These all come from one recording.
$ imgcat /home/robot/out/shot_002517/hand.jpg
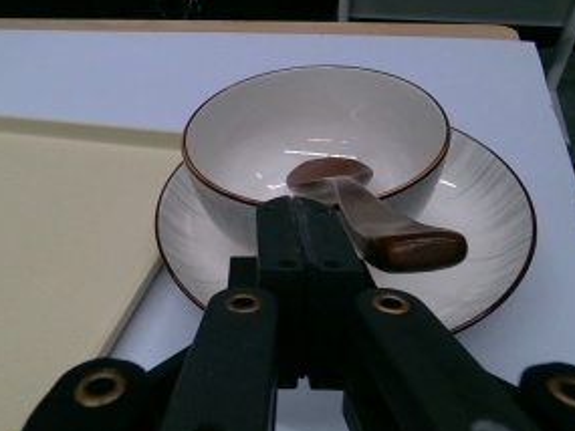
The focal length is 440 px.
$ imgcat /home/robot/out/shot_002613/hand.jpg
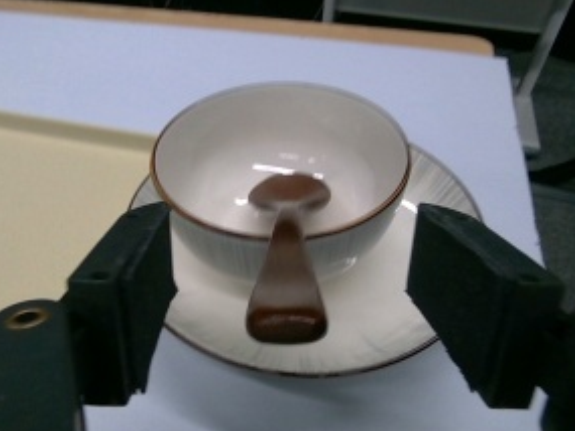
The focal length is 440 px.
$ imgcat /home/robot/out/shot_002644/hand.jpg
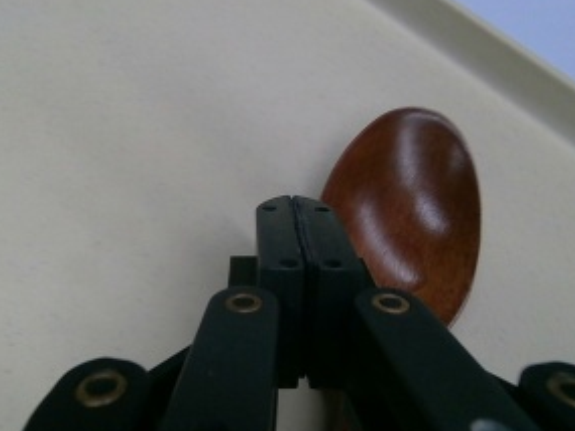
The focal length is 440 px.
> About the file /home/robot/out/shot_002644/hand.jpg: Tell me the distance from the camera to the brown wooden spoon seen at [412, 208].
0.101 m
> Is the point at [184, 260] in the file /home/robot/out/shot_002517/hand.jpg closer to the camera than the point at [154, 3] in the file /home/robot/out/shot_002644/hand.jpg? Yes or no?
no
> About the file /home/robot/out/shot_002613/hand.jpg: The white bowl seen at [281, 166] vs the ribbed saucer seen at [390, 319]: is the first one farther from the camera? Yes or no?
yes
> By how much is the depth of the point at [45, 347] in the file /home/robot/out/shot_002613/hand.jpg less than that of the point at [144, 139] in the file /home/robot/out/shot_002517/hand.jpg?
0.256 m
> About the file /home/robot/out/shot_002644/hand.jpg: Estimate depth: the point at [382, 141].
0.107 m
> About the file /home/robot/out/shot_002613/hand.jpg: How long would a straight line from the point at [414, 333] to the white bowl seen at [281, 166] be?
0.110 m
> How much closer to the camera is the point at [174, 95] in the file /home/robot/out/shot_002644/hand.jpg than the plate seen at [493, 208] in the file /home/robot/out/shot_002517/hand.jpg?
0.090 m
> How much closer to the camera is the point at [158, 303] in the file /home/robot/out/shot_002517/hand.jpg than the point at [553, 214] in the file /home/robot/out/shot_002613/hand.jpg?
1.040 m
